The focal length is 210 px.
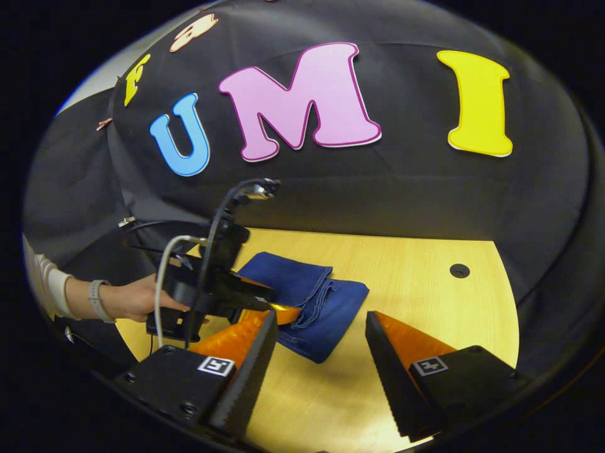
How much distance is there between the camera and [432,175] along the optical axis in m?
0.37

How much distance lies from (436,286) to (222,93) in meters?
0.76

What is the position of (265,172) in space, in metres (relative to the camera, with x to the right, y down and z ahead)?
(-0.104, -0.171, 0.539)

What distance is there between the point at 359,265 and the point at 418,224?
20.3 cm

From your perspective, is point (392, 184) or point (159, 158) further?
point (159, 158)

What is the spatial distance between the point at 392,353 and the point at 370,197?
0.44m

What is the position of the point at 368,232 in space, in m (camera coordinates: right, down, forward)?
(0.191, 0.019, 0.563)

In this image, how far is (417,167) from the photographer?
37.0 centimetres

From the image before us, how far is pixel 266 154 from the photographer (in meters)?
0.49

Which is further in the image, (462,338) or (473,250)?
(473,250)

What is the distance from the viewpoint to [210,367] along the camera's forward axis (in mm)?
61

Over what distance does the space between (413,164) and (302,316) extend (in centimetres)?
43.8

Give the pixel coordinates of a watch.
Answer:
[95,296]

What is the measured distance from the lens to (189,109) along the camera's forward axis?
0.45m

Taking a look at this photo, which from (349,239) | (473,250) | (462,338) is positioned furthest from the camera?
(349,239)

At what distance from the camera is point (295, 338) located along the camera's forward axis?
1.108 feet

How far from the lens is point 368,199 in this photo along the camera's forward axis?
48.2 centimetres

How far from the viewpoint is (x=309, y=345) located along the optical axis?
12.73 inches
